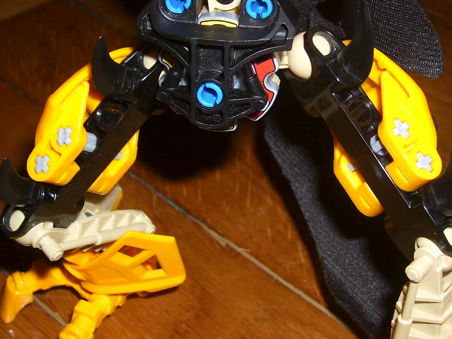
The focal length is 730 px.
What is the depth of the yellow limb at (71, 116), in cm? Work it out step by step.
Endpoints: (111, 53), (111, 188)
Physical size ≈ 3.2 cm
Apparent size = 188 - 53 = 135 px
Distance = focal length * physical size / apparent size = 730 * 3.2 / 135 = 17.3 cm
